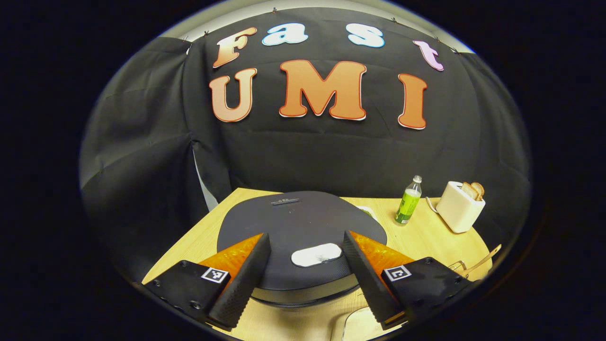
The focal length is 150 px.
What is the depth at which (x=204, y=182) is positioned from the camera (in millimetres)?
921

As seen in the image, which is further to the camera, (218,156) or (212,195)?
(212,195)

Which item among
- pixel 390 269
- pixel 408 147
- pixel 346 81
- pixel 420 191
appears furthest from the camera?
pixel 408 147

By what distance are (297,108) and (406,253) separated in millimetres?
720

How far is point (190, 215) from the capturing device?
32.94 inches

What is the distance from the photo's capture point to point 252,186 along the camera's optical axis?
0.838 m

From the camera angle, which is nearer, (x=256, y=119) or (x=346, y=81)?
(x=346, y=81)

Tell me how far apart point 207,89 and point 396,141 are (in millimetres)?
1063

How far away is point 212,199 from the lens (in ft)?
3.361

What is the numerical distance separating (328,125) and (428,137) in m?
0.494

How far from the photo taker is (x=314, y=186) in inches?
28.82

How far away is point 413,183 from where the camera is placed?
39.5 cm

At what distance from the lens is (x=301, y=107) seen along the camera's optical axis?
1.905 feet

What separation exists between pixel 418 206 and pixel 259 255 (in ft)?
2.353

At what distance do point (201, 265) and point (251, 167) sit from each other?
74.1 centimetres

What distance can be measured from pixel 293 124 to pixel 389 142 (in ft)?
1.417

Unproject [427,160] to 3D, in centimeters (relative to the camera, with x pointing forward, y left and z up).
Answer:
(55.4, -60.9, 6.4)

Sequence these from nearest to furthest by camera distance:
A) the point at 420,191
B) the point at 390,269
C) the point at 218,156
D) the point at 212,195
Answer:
1. the point at 390,269
2. the point at 420,191
3. the point at 218,156
4. the point at 212,195

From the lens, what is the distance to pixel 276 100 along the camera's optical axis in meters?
0.587

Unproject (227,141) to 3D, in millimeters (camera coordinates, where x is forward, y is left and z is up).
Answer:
(747, 424, 192)

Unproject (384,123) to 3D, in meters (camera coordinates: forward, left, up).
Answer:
(0.543, -0.341, 0.230)

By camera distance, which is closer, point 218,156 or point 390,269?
point 390,269

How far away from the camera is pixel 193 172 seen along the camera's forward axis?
83.8 cm
